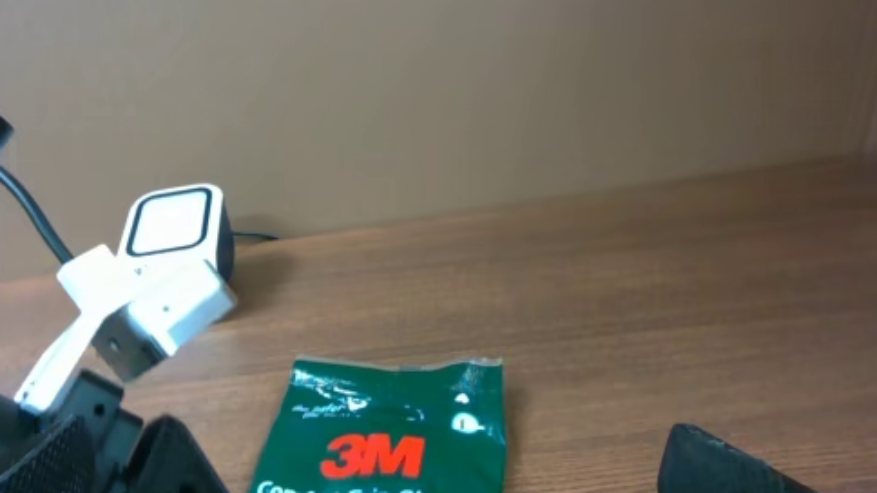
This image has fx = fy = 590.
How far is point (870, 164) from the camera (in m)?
0.596
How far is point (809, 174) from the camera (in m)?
0.595
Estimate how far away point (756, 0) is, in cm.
55.1
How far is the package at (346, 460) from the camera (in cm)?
32.3
